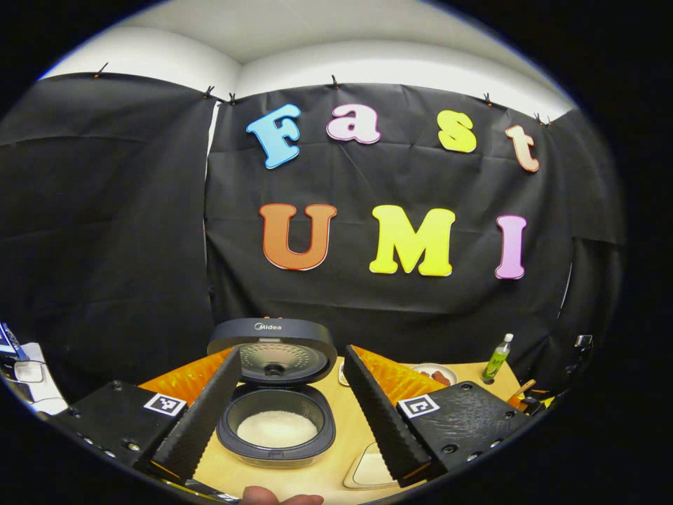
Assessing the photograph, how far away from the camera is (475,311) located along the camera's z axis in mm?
753

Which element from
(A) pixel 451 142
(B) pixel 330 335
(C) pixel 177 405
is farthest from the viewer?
(A) pixel 451 142

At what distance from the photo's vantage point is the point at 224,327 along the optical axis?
277 millimetres

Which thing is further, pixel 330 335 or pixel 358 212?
pixel 358 212

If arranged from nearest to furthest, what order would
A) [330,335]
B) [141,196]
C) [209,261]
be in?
[330,335] → [141,196] → [209,261]

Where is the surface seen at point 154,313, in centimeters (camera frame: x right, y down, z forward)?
(-73.5, 28.8, 66.2)

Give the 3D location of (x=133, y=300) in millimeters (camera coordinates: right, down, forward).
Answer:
(-772, 214, 579)

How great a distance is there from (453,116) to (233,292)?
138.4 cm

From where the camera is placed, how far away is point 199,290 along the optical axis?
866 millimetres

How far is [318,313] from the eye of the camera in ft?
2.872

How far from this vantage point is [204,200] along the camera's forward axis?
0.873m

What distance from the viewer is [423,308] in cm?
80.8

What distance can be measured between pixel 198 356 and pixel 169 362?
16.6cm

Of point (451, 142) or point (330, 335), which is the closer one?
point (330, 335)

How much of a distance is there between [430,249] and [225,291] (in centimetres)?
90.8

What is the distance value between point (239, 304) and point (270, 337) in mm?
764

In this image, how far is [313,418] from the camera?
35.0 centimetres

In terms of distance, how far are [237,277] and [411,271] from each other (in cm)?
72.6

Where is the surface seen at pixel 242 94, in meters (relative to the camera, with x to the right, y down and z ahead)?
(-0.453, -0.974, 0.831)

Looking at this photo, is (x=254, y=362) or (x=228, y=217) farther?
(x=228, y=217)

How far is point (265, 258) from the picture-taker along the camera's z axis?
0.896 m

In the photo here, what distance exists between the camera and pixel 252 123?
2.739 ft

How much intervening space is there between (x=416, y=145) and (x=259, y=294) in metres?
0.978
